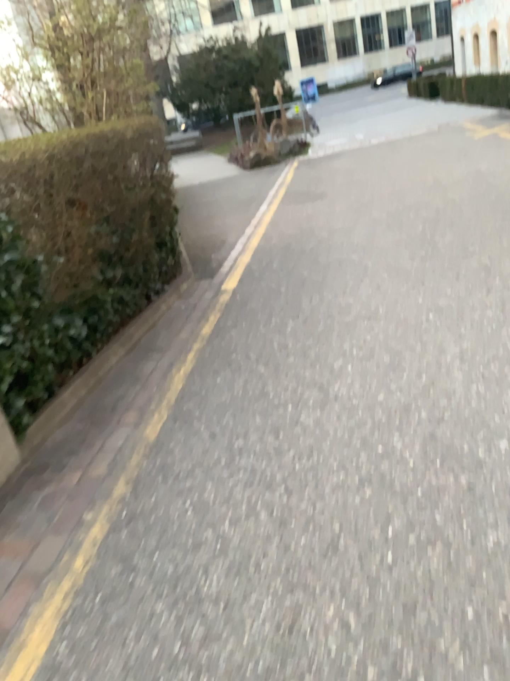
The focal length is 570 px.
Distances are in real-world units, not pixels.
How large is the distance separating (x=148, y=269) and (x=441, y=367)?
2662 mm

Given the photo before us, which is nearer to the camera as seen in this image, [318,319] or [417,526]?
[417,526]

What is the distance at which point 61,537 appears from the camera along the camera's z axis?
2316 millimetres

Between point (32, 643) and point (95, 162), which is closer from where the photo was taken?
point (32, 643)

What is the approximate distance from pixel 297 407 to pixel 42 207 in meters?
1.79

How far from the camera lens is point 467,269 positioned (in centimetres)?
421

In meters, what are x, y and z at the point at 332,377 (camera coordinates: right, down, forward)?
(0.42, 0.24, 3.09)

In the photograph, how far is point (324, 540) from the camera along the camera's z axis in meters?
1.97

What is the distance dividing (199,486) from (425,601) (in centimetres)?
107

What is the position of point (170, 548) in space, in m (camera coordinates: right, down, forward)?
(-0.31, 0.79, 2.11)

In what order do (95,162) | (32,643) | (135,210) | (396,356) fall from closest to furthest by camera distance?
1. (32,643)
2. (396,356)
3. (95,162)
4. (135,210)

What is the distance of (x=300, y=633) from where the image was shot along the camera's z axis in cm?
164

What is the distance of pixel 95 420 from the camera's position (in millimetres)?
3219

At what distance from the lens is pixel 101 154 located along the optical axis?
3.82 m

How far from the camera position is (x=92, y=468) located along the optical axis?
109 inches

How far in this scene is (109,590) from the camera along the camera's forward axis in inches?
78.1

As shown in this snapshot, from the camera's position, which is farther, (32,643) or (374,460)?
(374,460)

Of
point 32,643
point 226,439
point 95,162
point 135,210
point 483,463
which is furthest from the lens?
point 135,210

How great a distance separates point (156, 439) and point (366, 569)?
1399 millimetres

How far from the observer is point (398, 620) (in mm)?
1612

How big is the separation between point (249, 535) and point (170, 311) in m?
2.87

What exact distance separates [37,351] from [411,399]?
1.94 metres

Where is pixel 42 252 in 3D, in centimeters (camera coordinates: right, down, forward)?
(-118, -45, 320)
